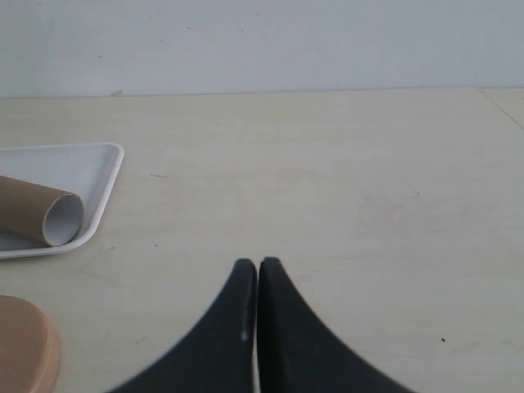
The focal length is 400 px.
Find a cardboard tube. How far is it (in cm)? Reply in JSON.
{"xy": [42, 213], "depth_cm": 35.6}
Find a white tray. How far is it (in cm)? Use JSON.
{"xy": [84, 169], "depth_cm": 48.5}
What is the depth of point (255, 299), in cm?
9.4
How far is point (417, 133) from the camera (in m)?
0.55
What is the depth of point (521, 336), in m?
0.29
